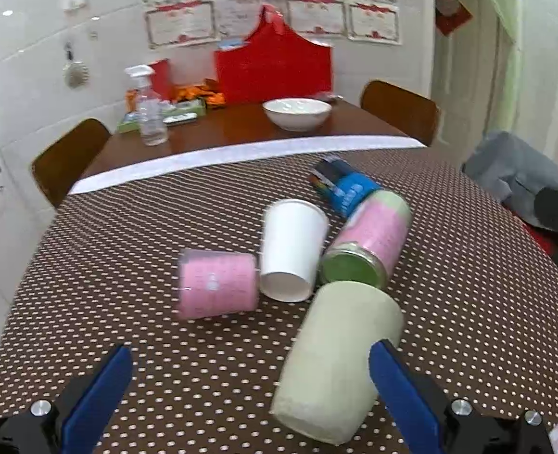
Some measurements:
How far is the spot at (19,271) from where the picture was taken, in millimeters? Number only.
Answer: 963
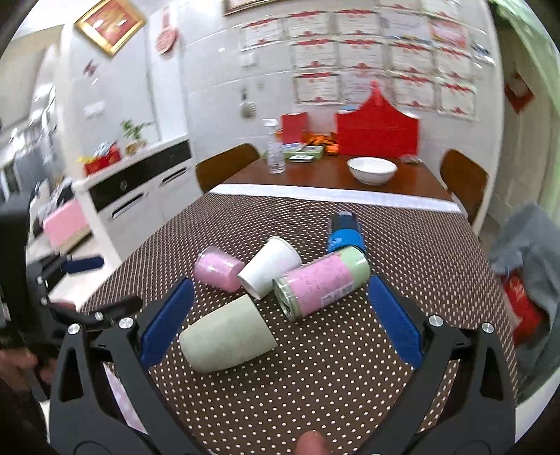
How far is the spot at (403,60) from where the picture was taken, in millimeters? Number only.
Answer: 779
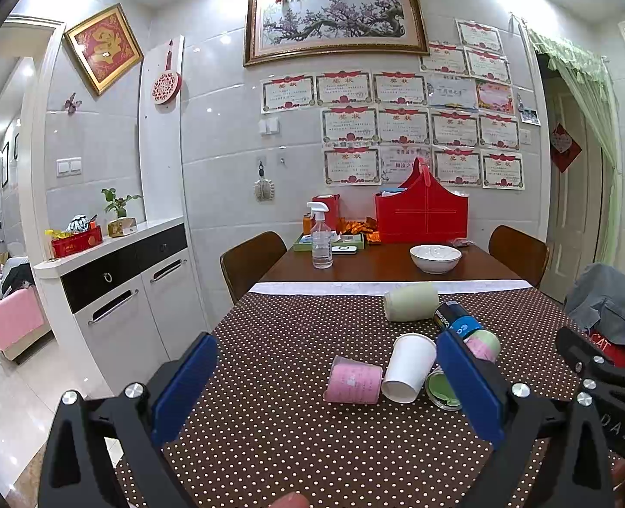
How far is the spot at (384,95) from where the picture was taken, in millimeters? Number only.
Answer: 1113
